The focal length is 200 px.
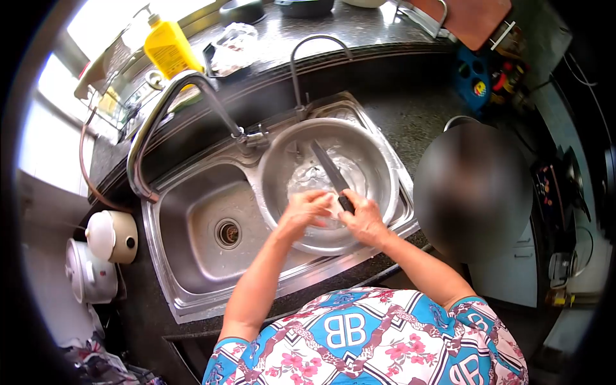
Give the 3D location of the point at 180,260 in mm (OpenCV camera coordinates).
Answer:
(-492, 238, 554)

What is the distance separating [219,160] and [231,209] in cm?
21.2

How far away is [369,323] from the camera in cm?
18.6

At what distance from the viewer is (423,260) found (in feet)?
0.94

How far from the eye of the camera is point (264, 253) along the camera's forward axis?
0.31 meters

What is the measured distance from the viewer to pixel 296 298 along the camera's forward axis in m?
0.42

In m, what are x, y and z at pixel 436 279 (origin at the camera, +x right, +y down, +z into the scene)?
(0.203, 0.146, 0.270)

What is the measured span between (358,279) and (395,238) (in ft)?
0.53

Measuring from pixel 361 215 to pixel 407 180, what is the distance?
227 mm

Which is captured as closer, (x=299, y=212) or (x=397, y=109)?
(x=299, y=212)

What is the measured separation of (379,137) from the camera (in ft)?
1.64

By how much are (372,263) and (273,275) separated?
241mm

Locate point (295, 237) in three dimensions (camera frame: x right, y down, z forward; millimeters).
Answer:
(-38, 76, 338)

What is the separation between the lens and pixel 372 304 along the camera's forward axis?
8.33 inches

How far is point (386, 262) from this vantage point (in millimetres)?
435

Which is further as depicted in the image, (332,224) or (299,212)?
(332,224)

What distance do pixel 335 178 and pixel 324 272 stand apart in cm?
21.8

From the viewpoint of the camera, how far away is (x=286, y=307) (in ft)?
1.35

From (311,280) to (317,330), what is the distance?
0.791 feet

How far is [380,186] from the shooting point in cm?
50.7

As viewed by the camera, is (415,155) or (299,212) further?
(415,155)
